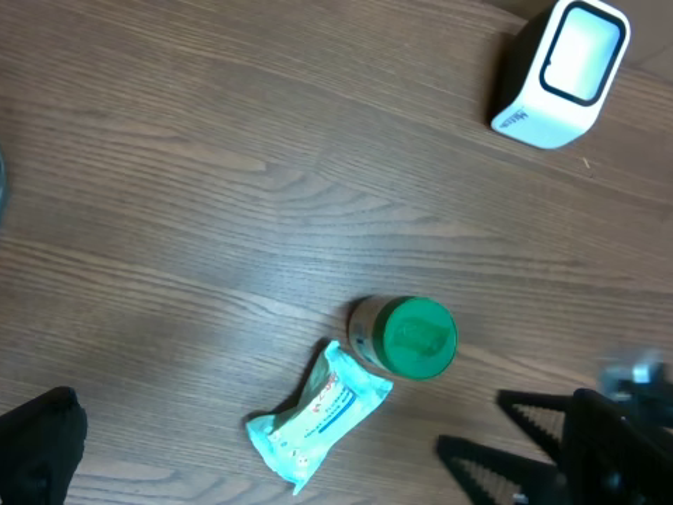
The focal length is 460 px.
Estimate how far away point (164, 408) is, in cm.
39.3
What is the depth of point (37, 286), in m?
0.38
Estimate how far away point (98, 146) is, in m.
0.40
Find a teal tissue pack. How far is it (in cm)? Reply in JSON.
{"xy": [293, 435], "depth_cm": 38.3}
